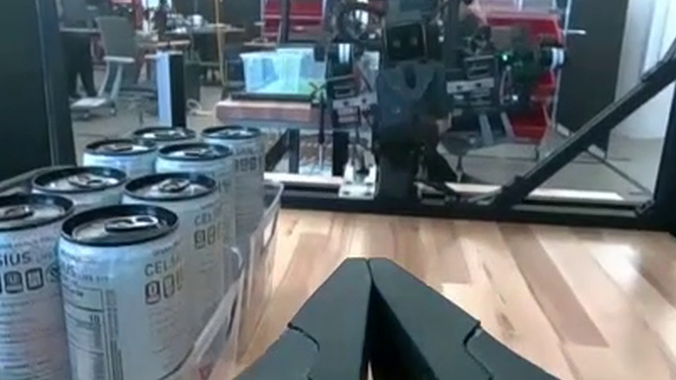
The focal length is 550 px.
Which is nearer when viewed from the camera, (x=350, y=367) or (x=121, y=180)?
(x=350, y=367)

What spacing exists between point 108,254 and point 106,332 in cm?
3.8

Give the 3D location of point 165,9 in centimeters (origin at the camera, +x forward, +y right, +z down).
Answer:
(410.1, -131.4, -137.6)

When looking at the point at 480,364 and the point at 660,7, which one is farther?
the point at 660,7

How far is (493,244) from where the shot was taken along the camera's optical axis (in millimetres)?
666

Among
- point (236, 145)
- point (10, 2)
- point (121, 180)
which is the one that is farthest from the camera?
point (10, 2)

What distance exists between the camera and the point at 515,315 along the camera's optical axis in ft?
1.655

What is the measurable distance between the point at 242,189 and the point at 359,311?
35.6 cm

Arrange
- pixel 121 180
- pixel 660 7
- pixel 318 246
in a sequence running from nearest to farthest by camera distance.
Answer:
1. pixel 121 180
2. pixel 318 246
3. pixel 660 7

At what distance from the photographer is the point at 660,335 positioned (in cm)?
47.6

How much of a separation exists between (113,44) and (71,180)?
426.6 cm

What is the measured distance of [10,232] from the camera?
24.3 centimetres

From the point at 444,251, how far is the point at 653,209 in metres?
0.310

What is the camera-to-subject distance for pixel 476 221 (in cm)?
74.1

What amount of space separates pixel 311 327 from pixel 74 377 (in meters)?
0.236

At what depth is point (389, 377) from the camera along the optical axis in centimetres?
8.6

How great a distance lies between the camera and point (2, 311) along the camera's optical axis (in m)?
0.248

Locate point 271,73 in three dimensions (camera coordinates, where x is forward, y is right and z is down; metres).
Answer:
(2.127, -0.261, -0.457)

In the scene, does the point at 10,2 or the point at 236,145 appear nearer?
the point at 236,145

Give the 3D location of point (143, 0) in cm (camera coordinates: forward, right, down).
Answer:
(417.5, -151.0, -146.9)

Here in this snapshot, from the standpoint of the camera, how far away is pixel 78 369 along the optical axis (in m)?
0.255

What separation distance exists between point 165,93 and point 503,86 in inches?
124.80

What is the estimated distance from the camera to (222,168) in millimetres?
387
